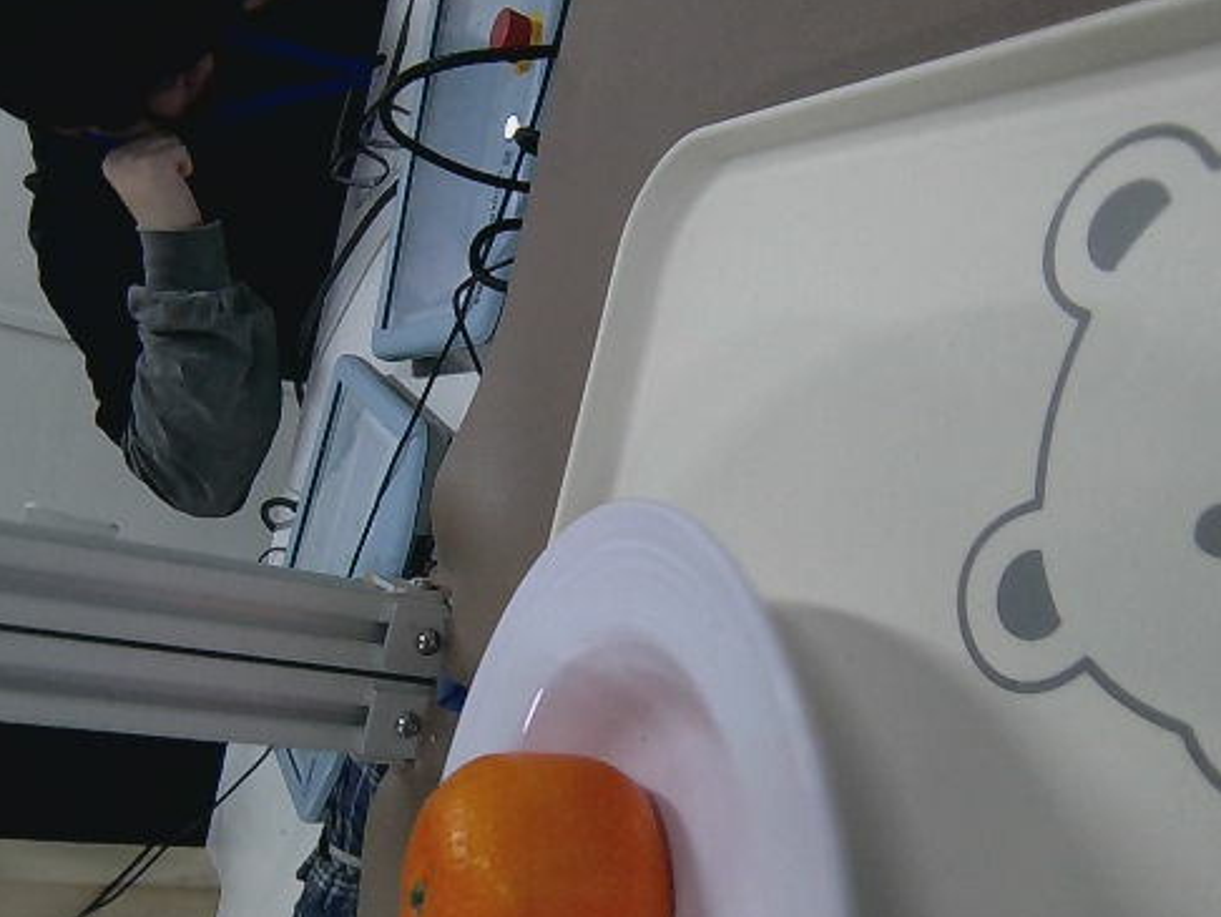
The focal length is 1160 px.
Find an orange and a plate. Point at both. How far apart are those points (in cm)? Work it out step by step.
Orange: pixel (538, 905), depth ~ 24.3 cm
Plate: pixel (634, 654), depth ~ 27.3 cm
Offset across the image ~ 5.4 cm
Depth offset = 27.3 - 24.3 = 3.0 cm
Straight-line distance = sqrt(offset across the image**2 + depth offset**2) = sqrt(5.4**2 + 3.0**2) = 6.2 cm
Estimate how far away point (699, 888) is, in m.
0.254
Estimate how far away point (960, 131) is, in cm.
24.9
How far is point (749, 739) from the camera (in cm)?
22.1
